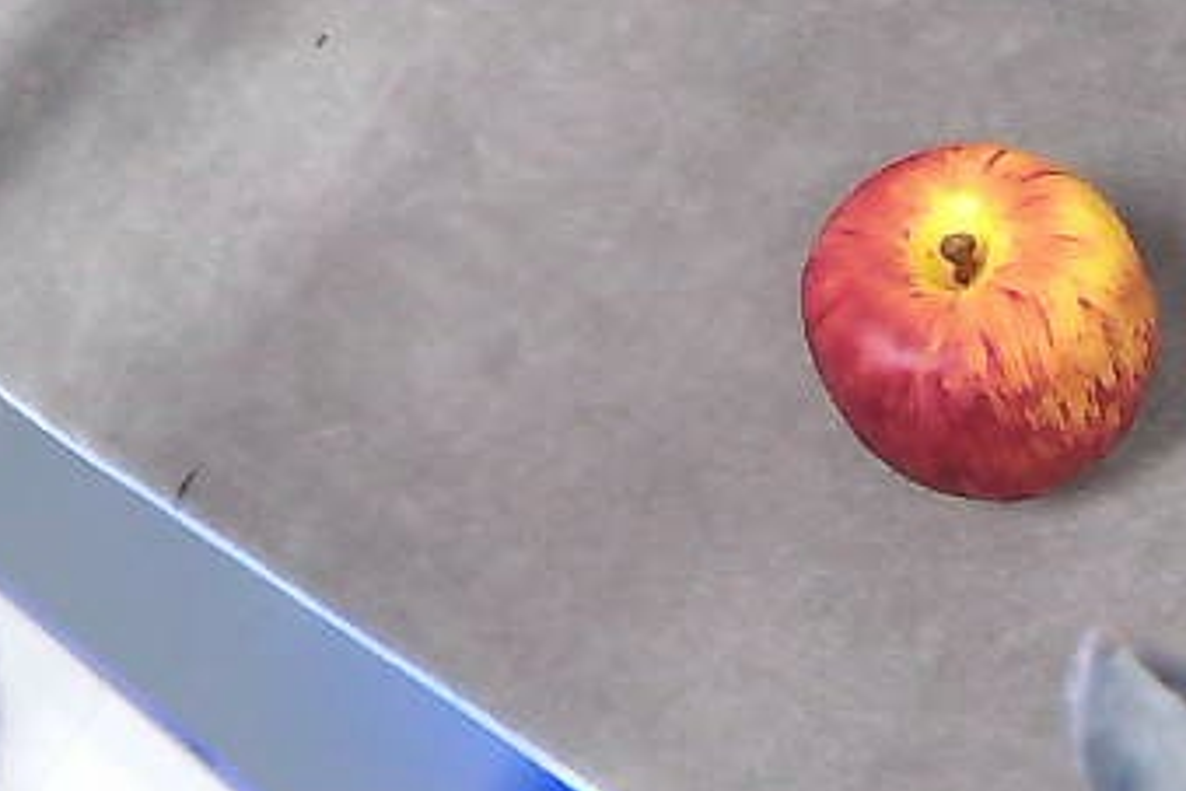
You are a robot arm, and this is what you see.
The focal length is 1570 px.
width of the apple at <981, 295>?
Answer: 6.6 cm
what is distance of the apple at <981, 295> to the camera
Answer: 31.3 cm
